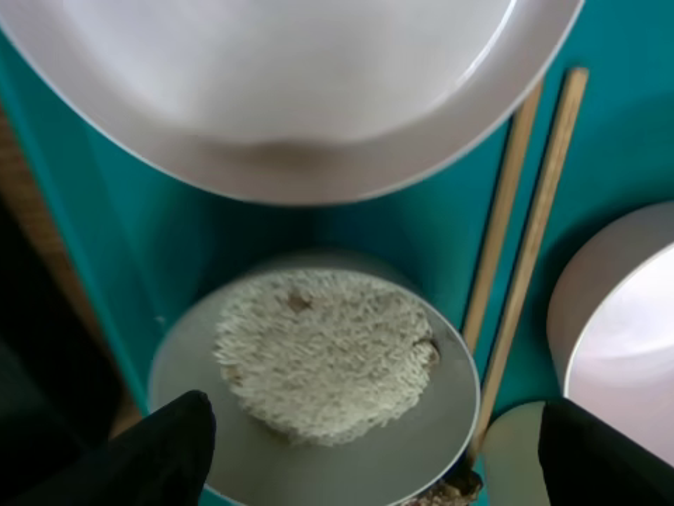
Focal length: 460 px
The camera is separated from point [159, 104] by 16 centimetres.
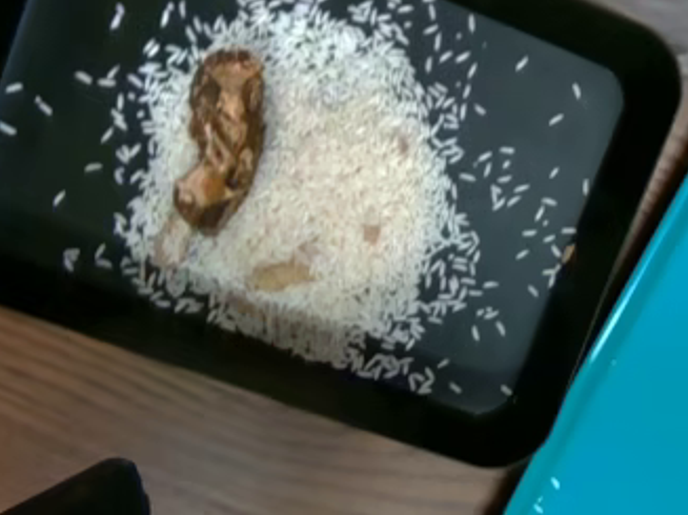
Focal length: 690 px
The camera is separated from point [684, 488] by 30 centimetres.
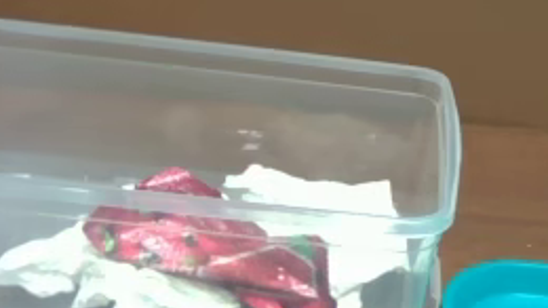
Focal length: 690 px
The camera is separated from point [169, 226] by 29 centimetres.
